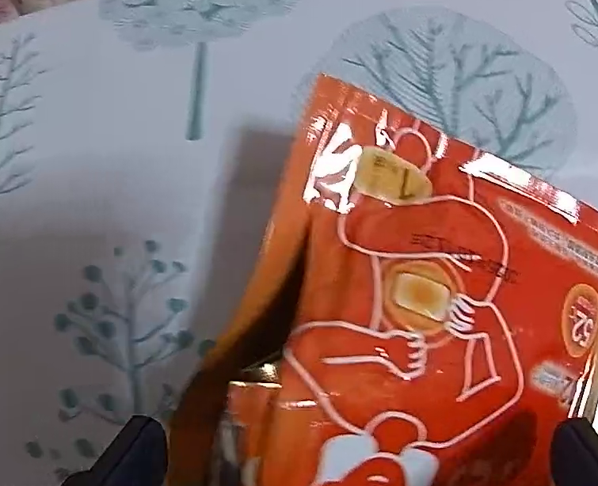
### Kindly provide the distance between the surface at column 326, row 109 and the surface at column 291, row 347. In mm, please. A rough figure will do.
56

### Kindly provide the distance between the surface at column 163, row 375 and the surface at column 3, row 50. In mm, please. A rough figure will do.
156

### Kindly provide the distance between the surface at column 403, row 256 and the surface at column 6, row 176. In mm, please. A rough figure will do.
137

### Tell me the distance from the viewpoint to the surface at column 163, row 375. In mm, please. A rough figure will do.
127

### How far is the surface at column 6, row 176 from where the picture was taken? In mm, please. A rough figure will do.
150

### What's the depth to the surface at column 475, row 259? In mm, please. A rough figure will do.
109

### camera to the surface at column 291, row 347 distance pls
In mm, please. A rough figure will do.
95

